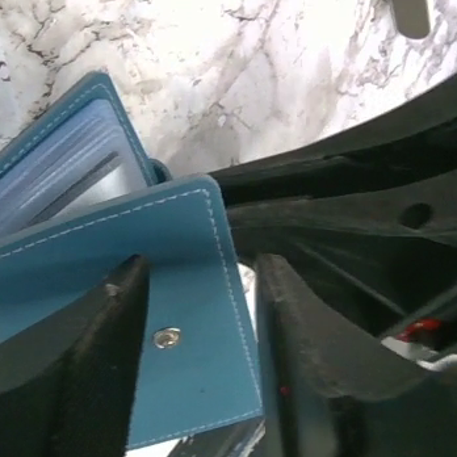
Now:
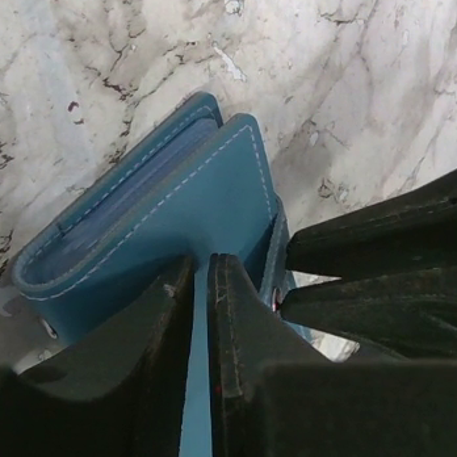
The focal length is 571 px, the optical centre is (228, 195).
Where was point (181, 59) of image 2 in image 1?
[97, 36]
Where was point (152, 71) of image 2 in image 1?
[71, 43]
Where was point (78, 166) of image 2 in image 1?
[5, 117]
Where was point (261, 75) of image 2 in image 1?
[171, 58]
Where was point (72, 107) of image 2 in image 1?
[0, 65]
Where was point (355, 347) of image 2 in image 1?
hidden
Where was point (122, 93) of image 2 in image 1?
[45, 59]
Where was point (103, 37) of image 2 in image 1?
[27, 9]
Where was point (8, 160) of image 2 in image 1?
out of view
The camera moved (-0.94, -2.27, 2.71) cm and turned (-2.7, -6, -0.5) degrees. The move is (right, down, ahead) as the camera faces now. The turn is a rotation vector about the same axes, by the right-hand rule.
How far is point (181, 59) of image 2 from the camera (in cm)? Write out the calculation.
Same point in image 1: (97, 36)
Lens distortion: small
Corrected for the turn = (97, 36) rotated by (2.7, 6, 0.5) degrees = (159, 9)
Parallax in y = 9 - 59 = -50 px
Pixels from centre = 9 - 195 = -186 px
Depth = (focal length × move down - pixels from centre × move ahead) / parallax = (571 × (-2.27) - (-186) × 2.71) / (-50) = (-1296.17 - (-504.06)) / (-50) = -792.11 / (-50) = 15.8 cm
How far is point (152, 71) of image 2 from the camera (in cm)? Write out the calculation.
Same point in image 1: (71, 43)
Lens distortion: small
Corrected for the turn = (71, 43) rotated by (2.7, 6, 0.5) degrees = (133, 17)
Parallax in y = 17 - 71 = -54 px
Pixels from centre = 17 - 195 = -178 px
Depth = (focal length × move down - pixels from centre × move ahead) / parallax = (571 × (-2.27) - (-178) × 2.71) / (-54) = (-1296.17 - (-482.38)) / (-54) = -813.79 / (-54) = 15.1 cm
